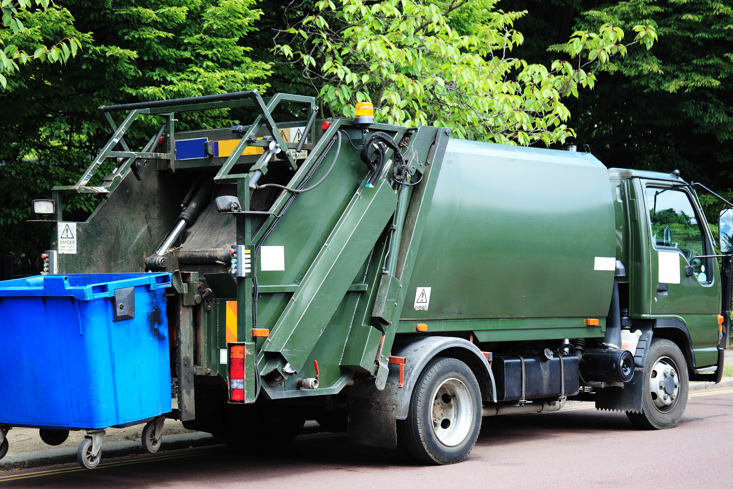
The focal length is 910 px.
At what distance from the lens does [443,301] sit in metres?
7.53

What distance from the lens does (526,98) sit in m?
11.8

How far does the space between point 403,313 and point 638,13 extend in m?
14.1

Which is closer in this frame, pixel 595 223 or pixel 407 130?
pixel 407 130

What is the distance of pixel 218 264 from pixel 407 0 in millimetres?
5222

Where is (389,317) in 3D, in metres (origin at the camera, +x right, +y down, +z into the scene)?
(0.18, 0.56, 6.98)

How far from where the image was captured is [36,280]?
650 centimetres

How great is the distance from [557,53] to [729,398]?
1056 cm

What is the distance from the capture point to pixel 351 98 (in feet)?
37.2

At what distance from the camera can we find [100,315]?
5.88 metres

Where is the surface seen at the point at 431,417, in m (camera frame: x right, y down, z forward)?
(0.51, 1.37, 7.23)

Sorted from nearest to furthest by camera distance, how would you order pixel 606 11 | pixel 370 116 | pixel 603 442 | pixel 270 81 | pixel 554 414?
pixel 370 116, pixel 603 442, pixel 554 414, pixel 270 81, pixel 606 11

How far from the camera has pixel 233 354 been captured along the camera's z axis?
248 inches

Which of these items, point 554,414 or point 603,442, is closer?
point 603,442

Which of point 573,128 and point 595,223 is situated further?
point 573,128

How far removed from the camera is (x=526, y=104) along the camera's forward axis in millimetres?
11245

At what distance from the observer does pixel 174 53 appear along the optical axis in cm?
1113

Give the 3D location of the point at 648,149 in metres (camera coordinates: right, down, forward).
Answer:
(6.85, -2.31, 22.32)

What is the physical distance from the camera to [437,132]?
7.52 meters

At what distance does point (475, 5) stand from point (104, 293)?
9649 mm

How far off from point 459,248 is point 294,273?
169 centimetres

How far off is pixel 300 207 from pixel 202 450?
9.74 ft

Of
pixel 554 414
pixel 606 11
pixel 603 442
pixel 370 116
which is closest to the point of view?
pixel 370 116
